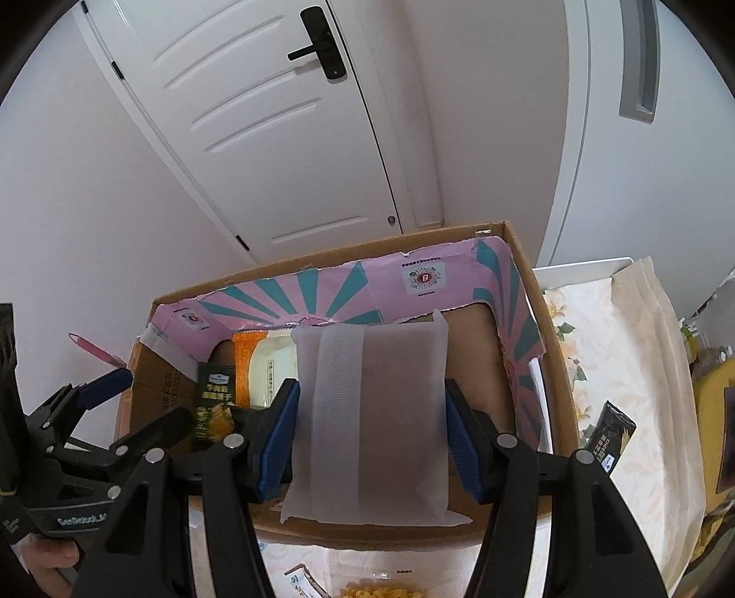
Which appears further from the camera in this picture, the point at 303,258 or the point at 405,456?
the point at 303,258

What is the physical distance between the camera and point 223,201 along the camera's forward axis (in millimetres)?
1034

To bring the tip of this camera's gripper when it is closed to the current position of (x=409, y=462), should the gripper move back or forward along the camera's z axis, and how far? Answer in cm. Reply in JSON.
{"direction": "back", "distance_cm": 3.6}

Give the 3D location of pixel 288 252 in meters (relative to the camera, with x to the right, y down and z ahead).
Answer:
(-0.396, -0.307, 1.348)

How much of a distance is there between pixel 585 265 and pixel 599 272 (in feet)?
0.09

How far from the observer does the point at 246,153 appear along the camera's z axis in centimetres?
85.8

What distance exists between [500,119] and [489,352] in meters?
0.25

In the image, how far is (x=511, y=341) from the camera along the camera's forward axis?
177 millimetres

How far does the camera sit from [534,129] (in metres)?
0.17

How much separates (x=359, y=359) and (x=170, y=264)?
1096 mm

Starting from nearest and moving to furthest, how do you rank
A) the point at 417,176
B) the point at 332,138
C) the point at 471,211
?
the point at 471,211, the point at 332,138, the point at 417,176

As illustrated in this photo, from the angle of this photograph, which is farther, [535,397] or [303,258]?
[303,258]

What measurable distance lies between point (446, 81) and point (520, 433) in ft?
1.90

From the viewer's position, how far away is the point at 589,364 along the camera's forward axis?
0.19 metres

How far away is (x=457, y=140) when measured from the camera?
49.2 centimetres

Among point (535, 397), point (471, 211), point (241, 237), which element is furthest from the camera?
point (241, 237)

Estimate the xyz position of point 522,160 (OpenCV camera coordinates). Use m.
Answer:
(0.154, -0.154, 0.221)

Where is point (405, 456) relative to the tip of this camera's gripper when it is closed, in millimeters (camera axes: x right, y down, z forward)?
(13, 16, -35)

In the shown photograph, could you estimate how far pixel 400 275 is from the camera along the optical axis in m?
0.19

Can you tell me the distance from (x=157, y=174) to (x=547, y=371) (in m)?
1.26

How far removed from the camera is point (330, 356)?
0.11m

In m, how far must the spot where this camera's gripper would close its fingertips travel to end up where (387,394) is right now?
0.03

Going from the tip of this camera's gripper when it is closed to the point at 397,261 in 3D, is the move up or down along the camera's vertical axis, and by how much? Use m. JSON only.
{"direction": "up", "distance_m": 0.070}

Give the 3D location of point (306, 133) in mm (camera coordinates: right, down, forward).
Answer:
(-212, -625, 814)

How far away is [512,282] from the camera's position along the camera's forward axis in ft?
0.52

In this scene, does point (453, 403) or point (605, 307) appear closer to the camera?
point (453, 403)

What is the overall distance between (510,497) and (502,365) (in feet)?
0.57
